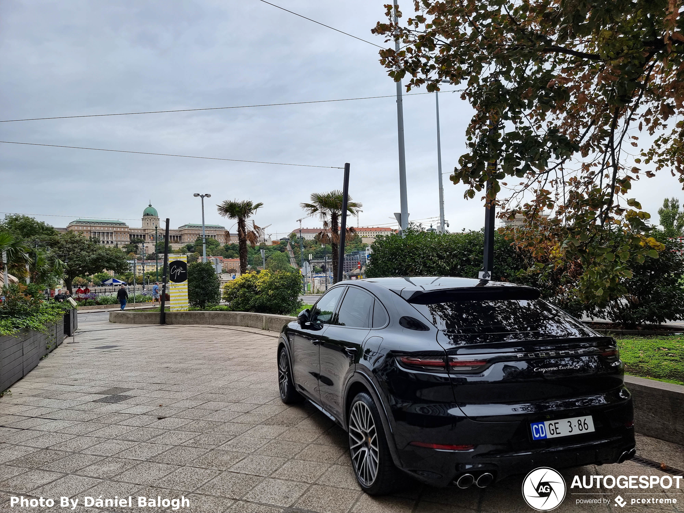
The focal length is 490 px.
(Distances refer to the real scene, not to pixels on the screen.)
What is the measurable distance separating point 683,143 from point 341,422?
454cm

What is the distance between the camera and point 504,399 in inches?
110

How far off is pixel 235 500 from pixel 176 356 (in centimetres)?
798

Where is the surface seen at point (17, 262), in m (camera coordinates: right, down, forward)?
(-8.15, 0.16, 12.20)

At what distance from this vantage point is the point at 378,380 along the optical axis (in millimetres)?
3188

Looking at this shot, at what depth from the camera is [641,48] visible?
3.85 meters

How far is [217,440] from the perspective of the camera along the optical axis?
457 cm

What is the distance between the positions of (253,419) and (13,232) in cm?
1175

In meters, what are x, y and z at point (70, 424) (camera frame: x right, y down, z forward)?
(-2.99, 1.84, 5.34)

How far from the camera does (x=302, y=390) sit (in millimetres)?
5176

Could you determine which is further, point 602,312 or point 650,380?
point 602,312

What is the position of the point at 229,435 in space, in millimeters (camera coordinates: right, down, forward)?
(-1093, 1740, 4730)

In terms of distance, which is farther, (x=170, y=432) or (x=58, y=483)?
(x=170, y=432)

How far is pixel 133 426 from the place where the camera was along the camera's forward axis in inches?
202

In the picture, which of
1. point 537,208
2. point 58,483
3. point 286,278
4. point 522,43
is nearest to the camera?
point 58,483

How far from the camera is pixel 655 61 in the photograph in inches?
161

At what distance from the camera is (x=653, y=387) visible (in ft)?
13.8

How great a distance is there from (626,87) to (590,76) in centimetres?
176

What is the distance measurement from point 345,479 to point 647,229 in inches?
129

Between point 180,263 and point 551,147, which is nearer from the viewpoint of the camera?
point 551,147

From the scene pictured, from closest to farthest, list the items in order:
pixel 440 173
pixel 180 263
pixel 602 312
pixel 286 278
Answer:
1. pixel 602 312
2. pixel 286 278
3. pixel 180 263
4. pixel 440 173

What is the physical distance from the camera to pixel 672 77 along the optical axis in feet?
16.3

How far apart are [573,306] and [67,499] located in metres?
8.04
